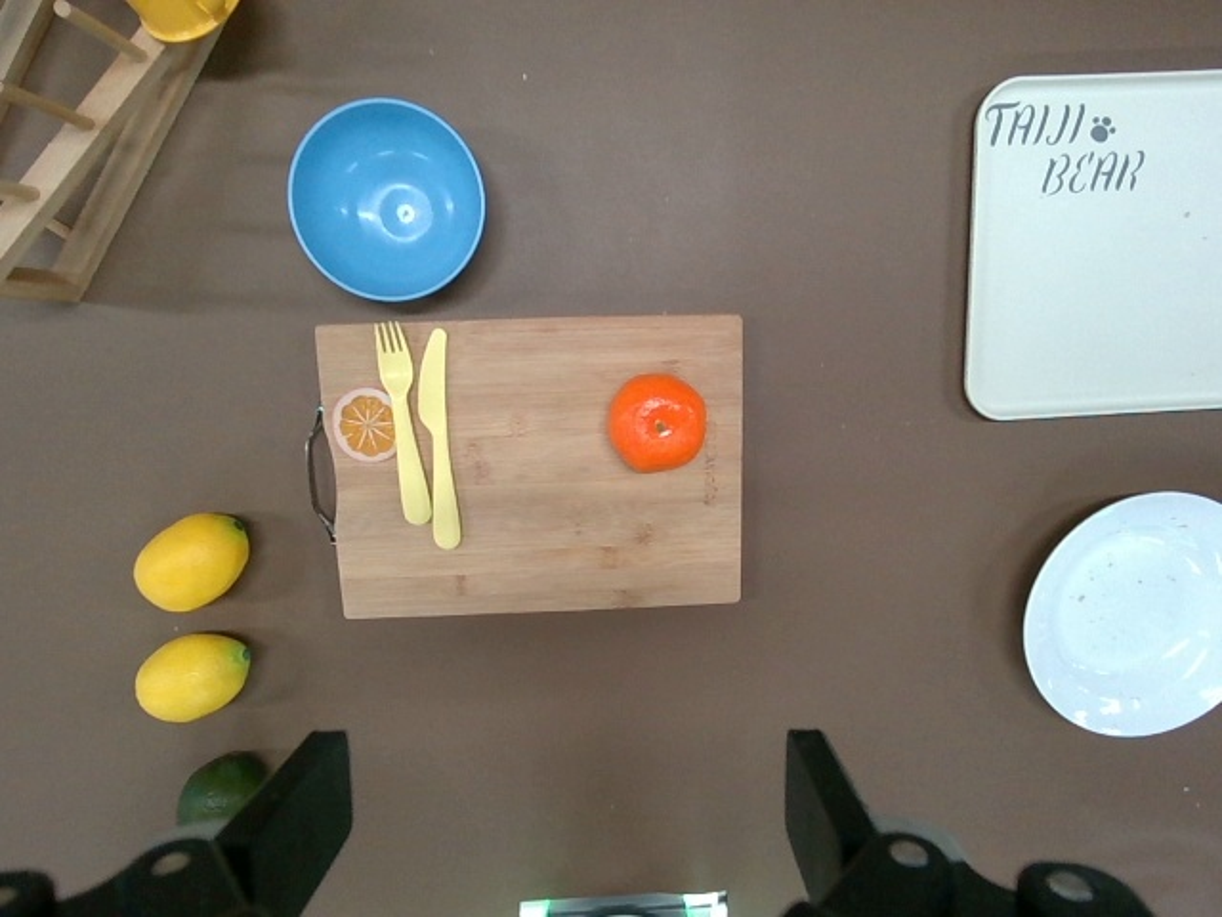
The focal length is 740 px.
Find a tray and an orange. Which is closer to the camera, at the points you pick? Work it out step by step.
Tray: at (1096, 199), depth ≈ 59.3 cm
Orange: at (655, 419), depth ≈ 53.7 cm
Depths: 53.7 < 59.3
Closer to the camera: orange
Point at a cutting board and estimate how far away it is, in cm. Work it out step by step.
Position in the image: (566, 530)
Edges: (334, 472), (740, 456)
Span in pixels = √((740 - 334)² + (472 - 456)²) = 406 px
True span ≈ 32.6 cm
Distance = focal length · true span / span in pixels = 740 · 32.6 / 406 = 59.4 cm
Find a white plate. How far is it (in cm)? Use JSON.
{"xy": [1121, 629], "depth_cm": 66.3}
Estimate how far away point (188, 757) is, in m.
0.638
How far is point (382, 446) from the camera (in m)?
0.582
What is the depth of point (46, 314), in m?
0.566
